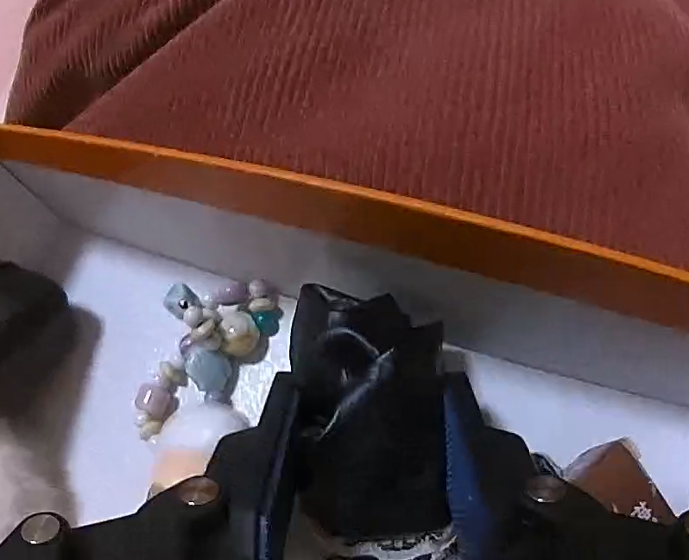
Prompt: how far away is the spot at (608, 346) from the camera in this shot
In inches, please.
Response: 4.3

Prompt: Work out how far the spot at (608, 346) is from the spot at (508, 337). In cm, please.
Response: 2.5

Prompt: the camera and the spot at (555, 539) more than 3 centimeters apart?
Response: Yes

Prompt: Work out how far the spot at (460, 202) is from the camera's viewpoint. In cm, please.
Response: 13.3

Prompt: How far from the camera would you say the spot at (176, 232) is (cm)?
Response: 14.4

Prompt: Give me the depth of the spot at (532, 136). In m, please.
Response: 0.134

